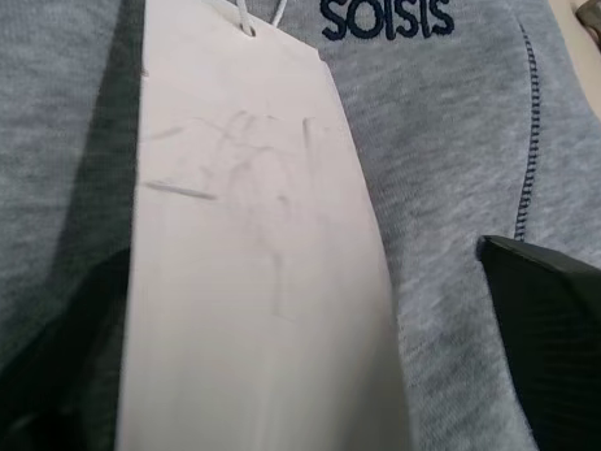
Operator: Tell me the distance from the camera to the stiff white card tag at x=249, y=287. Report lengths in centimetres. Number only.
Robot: 7.7
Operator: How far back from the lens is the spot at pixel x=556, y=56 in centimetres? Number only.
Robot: 17.8
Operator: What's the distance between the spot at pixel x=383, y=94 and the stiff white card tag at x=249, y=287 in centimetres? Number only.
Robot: 7.2
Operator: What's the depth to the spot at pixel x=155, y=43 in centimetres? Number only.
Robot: 9.0
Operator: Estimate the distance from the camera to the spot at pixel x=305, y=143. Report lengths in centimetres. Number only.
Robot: 10.4
